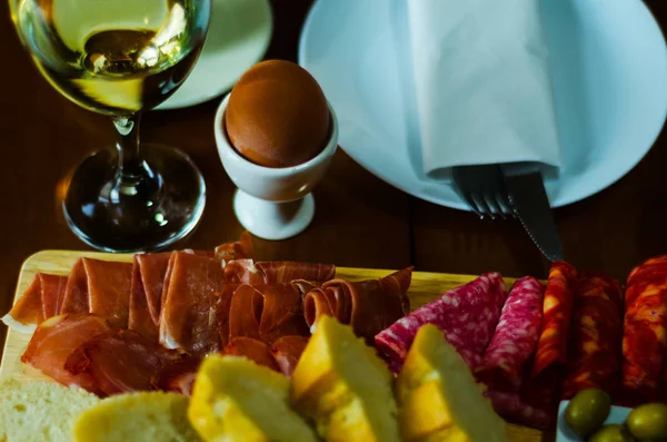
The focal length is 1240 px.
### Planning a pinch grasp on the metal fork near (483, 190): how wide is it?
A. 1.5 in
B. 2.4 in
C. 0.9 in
C

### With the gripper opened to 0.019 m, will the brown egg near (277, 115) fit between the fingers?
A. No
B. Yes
A

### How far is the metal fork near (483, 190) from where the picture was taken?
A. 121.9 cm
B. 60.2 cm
B

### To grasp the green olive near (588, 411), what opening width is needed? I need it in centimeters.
1.6 cm

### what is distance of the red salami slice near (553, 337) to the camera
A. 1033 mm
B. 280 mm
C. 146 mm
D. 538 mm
D

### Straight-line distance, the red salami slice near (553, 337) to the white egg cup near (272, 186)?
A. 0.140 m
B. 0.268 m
A

